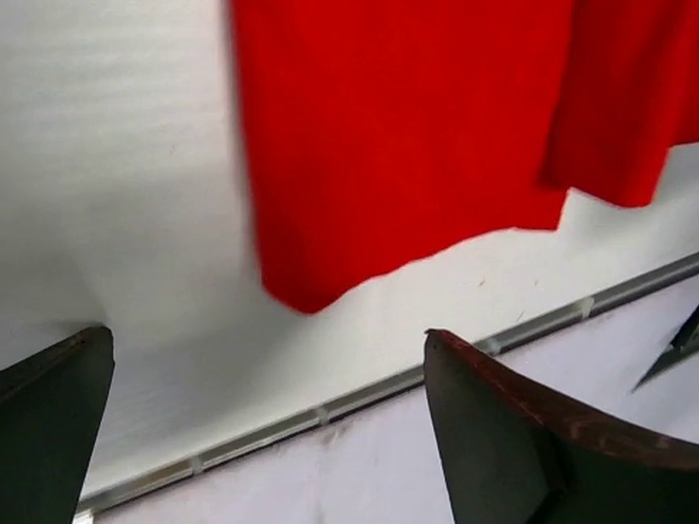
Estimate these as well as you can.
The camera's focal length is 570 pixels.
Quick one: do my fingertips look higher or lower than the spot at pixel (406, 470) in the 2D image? Higher.
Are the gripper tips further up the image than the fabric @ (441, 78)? No.
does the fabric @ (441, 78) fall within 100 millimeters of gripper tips Yes.
